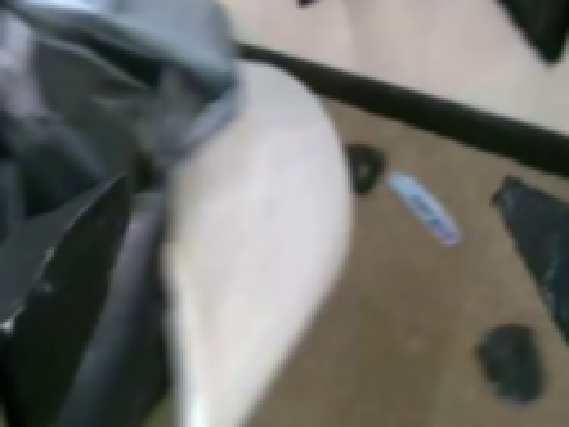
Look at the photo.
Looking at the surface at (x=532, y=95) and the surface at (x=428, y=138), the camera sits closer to the surface at (x=532, y=95).
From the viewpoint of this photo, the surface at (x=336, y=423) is 508 mm away.
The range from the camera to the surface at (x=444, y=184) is 579 mm.
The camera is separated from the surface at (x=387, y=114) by 635 mm.
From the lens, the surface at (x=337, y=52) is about 618 mm away.
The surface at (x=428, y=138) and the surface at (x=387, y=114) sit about 64 mm from each other.
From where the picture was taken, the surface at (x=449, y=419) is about 478 mm away.
